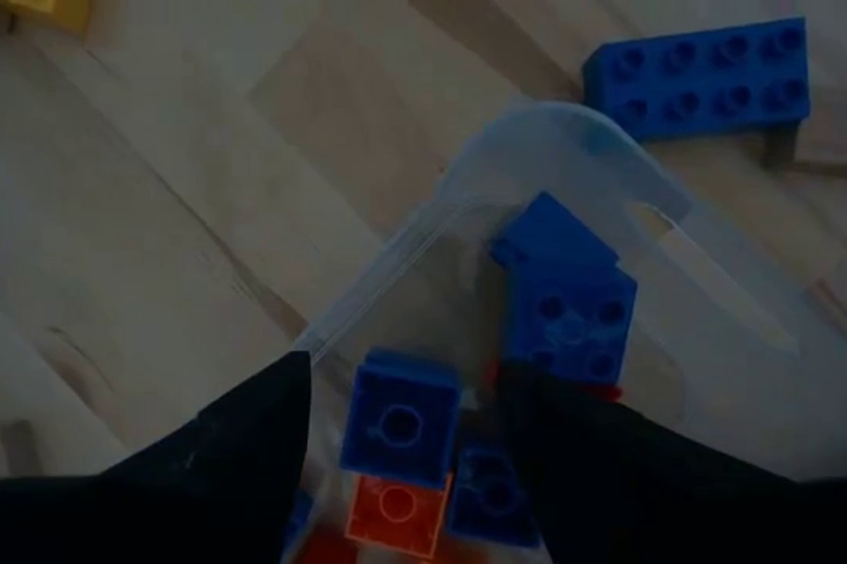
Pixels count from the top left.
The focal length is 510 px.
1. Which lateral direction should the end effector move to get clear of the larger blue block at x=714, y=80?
Left
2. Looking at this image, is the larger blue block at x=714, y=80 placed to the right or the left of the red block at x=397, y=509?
Right
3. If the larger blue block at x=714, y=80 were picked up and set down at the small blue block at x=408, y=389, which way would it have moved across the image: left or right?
Left
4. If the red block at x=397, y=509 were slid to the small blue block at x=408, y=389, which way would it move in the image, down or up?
Up
